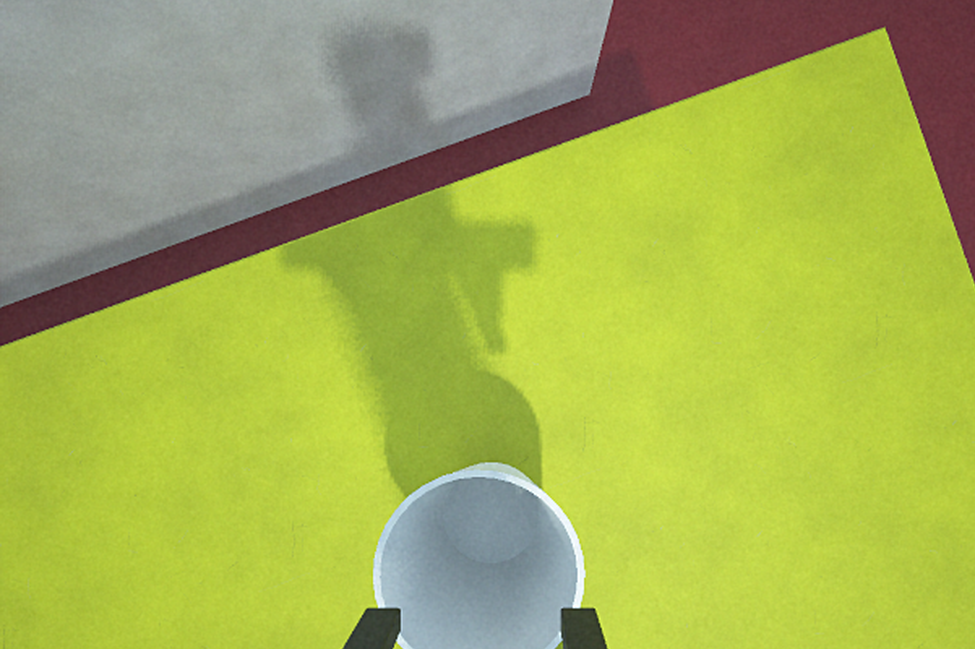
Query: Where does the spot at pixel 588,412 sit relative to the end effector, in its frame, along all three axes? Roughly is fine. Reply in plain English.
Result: Move 5 centimetres to the right, 4 centimetres up and 17 centimetres forward.
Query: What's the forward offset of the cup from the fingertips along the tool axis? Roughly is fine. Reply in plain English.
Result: Approximately 16 centimetres.
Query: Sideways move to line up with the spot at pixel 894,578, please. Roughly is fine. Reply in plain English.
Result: 24 centimetres to the right, more or less.
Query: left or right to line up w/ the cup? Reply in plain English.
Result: left
